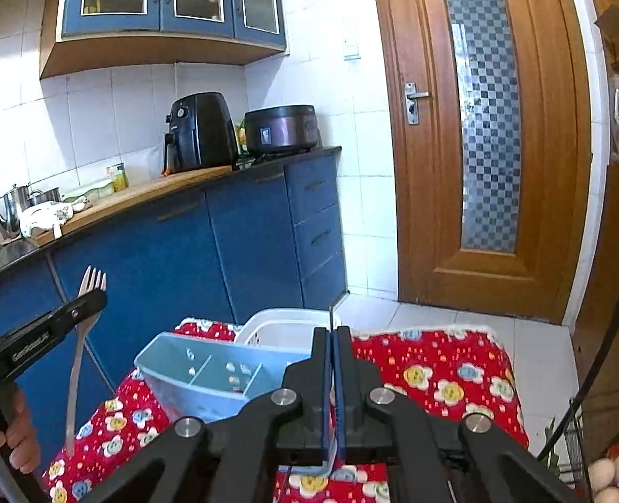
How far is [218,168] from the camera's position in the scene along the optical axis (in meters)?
0.868

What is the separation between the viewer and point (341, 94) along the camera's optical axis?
4.239ft

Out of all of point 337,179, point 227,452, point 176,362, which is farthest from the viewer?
point 337,179

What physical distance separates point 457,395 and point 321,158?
115.8 cm

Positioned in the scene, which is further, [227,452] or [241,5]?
[241,5]

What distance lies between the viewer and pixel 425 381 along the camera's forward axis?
36.4 centimetres

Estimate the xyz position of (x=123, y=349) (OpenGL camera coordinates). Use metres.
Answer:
(-0.463, -0.237, -0.640)

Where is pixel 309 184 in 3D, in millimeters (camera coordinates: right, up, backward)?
(-2, 276, -1267)

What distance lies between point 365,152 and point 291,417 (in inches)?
54.76

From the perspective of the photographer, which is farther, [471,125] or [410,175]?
[410,175]

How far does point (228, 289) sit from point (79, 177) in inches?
28.00

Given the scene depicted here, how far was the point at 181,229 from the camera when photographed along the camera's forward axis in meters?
0.776

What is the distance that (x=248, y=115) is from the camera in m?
1.226

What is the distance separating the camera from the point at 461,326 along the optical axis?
442 mm

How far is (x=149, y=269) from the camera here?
70.3cm

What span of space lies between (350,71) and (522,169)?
2.787ft

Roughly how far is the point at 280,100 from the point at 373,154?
56.8cm

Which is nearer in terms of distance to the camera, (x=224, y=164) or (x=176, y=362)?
(x=176, y=362)

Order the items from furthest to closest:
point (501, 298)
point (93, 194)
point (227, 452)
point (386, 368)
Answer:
point (501, 298) → point (93, 194) → point (386, 368) → point (227, 452)

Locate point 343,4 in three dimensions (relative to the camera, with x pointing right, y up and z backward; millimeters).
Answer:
(133, 1130, -1086)

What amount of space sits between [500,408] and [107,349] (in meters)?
0.782

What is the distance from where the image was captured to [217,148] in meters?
1.028

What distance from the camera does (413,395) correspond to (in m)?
0.351
